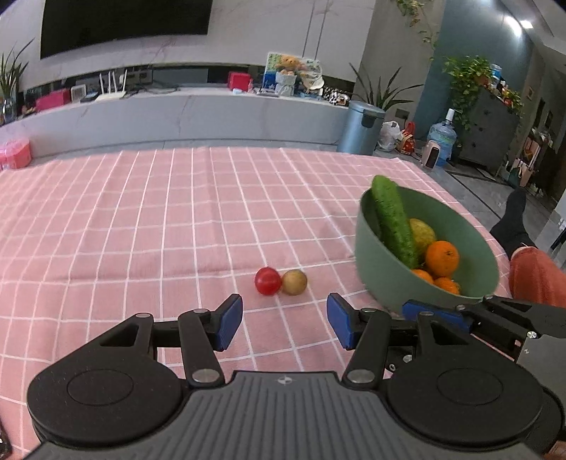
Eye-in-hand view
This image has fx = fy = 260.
Operator: So how far away from us is the small red fruit located at (268, 280) in this picture?
Robot: About 25.0 cm.
Operator: Please tell me whether the pink checked tablecloth located at (142, 230) or the brown fruit located at (294, 281) is farther from the camera.
Robot: The pink checked tablecloth.
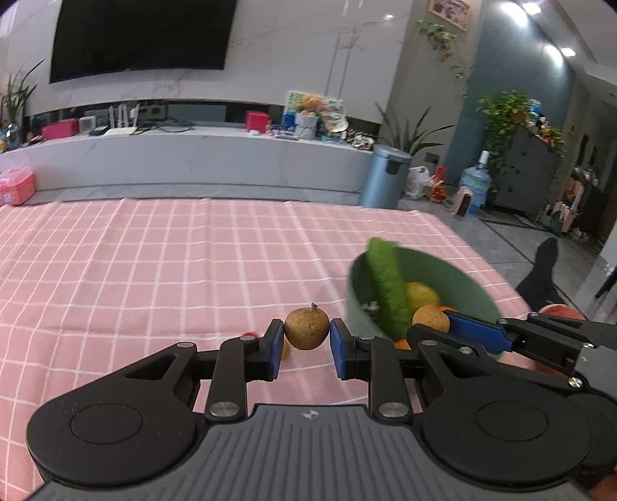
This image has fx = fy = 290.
Operator: So how far away from us is pixel (280, 122) in this picture?
Robot: About 176.4 cm.
Operator: Please tell me whether the tablecloth located at (154, 270) or pixel (95, 288) is farther from the camera.
Robot: The tablecloth located at (154, 270).
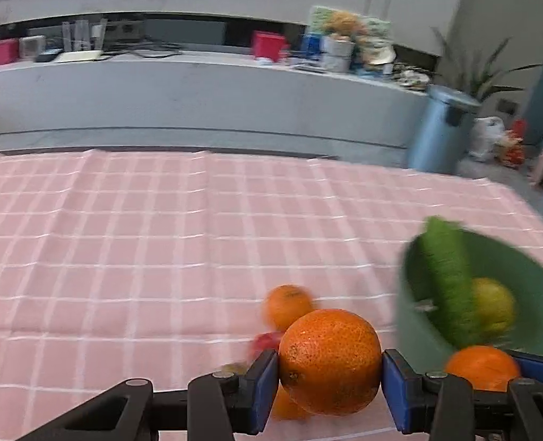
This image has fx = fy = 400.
Operator: So how far away from us is the bowl located at (539, 303) in this picture?
Robot: About 31.5 cm.
Operator: Please tell me whether pixel (183, 346) or pixel (335, 143) is farther from the camera.
Robot: Pixel (335, 143).
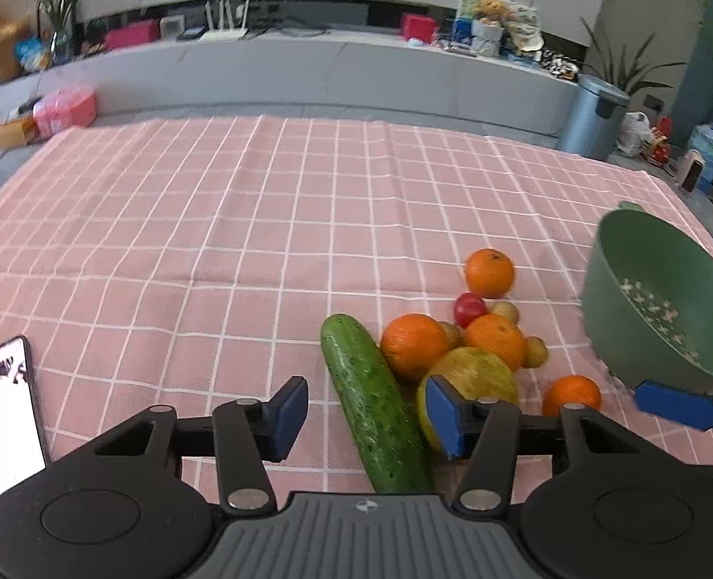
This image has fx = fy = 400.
Operator: So how far away from us is the pink checked tablecloth located at (205, 234) in this picture?
Robot: About 34.3 cm.
Operator: Please tell me whether the small red tomato located at (470, 308) or the bin located at (595, 117) is farther from the camera.
Robot: The bin.
